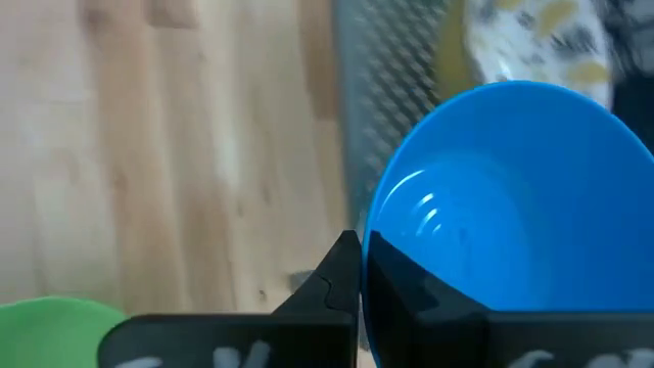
> Which is nearest the camera out of the point at [329, 187] and the point at [77, 233]? Answer in a sentence.
The point at [77, 233] is closer to the camera.
> how far the point at [77, 233] from the point at [170, 233]
Answer in a sentence.
The distance is about 6.0 centimeters.
> How far is the point at [483, 260] located from the point at [19, 311]? Tell me briefly.
About 27.8 centimeters, straight-line.
> The point at [191, 217] is how far from the camera? Tell me briefly.
Looks like 26.8 centimeters.
> distance the point at [191, 217] and the point at [329, 187]
Tell me briefly.
Estimated: 12.6 centimeters.
> Say the depth of the point at [336, 26]. Answer in a sentence.
Its depth is about 17.1 centimeters.
> At what distance from the camera does the point at [170, 233] appear? Answer in a sentence.
It's 26.0 centimeters away.
